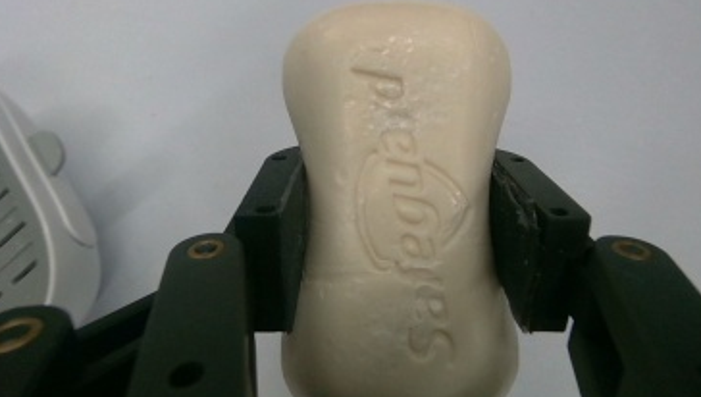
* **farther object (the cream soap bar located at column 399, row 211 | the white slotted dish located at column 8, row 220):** white slotted dish
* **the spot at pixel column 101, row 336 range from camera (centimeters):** 6.7
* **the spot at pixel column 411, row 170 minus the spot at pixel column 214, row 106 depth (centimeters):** -13.1
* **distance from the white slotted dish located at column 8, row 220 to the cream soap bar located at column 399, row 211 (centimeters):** 16.6
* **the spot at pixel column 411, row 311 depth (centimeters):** 8.1
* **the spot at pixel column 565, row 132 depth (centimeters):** 20.1
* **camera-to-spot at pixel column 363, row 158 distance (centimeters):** 8.3
